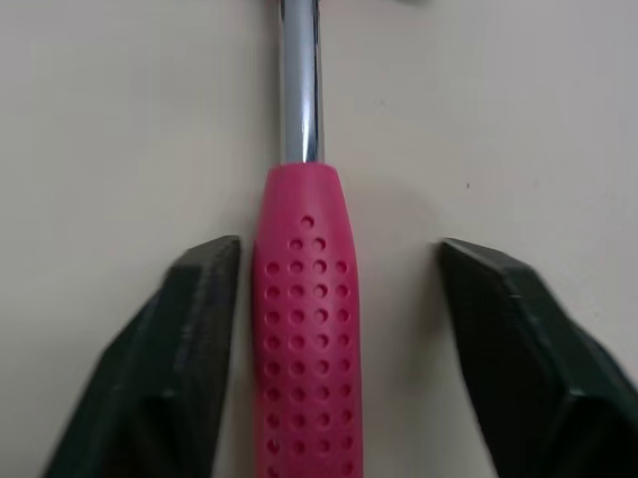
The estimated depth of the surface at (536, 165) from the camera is 9.6 cm.
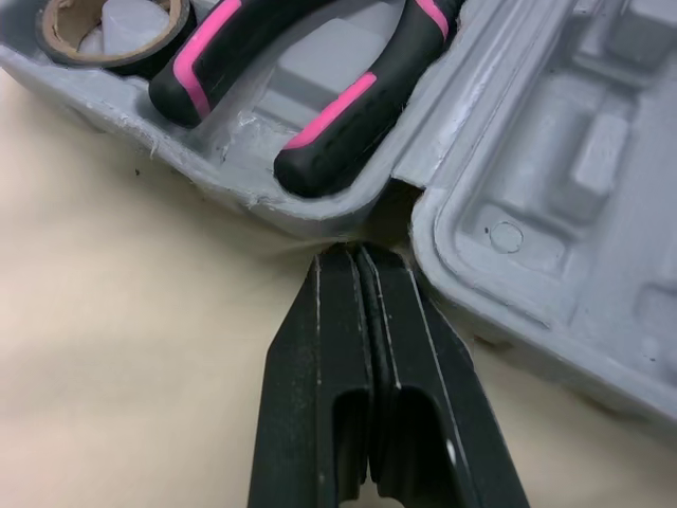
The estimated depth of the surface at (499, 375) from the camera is 8.5 cm.
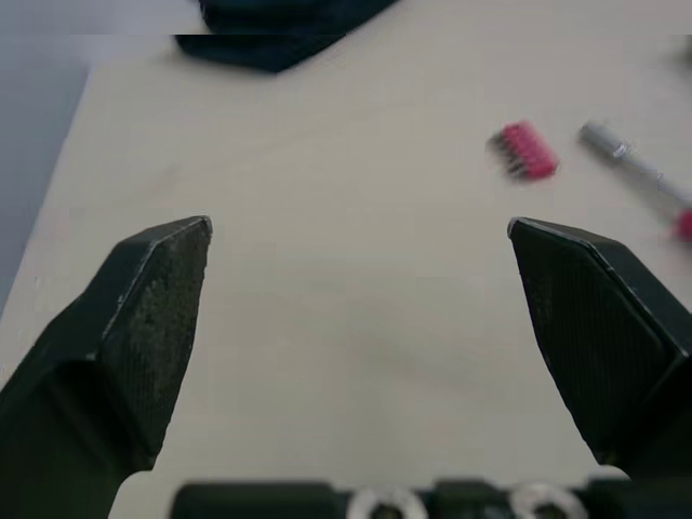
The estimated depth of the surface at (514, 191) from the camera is 25.3 cm.
